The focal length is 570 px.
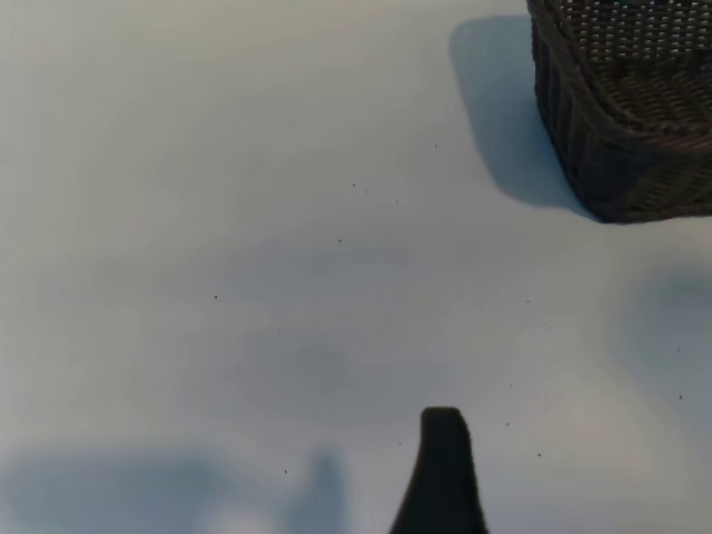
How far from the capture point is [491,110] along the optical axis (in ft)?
1.353

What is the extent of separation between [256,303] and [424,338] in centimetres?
9.5

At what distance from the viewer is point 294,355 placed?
305 mm

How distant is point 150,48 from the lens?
16.92 inches

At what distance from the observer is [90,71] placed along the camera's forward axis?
1.354ft

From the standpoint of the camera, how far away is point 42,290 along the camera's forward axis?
318mm

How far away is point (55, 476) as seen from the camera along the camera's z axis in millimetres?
268

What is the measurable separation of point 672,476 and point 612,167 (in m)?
0.158

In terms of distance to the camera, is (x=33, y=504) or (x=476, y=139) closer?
(x=33, y=504)

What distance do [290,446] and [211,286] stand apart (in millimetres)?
101

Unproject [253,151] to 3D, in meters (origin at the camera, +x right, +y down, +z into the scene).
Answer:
(-0.073, -0.066, 0.380)

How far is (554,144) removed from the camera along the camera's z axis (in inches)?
15.14

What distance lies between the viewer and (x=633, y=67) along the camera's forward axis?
0.412 meters

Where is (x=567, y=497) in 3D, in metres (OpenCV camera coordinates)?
(0.097, 0.116, 0.274)

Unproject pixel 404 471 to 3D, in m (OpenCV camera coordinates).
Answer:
(0.020, 0.105, 0.276)

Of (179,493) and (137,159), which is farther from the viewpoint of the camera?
(137,159)

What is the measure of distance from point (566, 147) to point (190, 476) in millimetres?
282

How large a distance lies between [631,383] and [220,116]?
303mm

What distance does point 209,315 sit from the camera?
1.034 ft

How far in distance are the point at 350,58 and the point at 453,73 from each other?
7.8cm

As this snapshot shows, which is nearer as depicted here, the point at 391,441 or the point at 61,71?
the point at 391,441
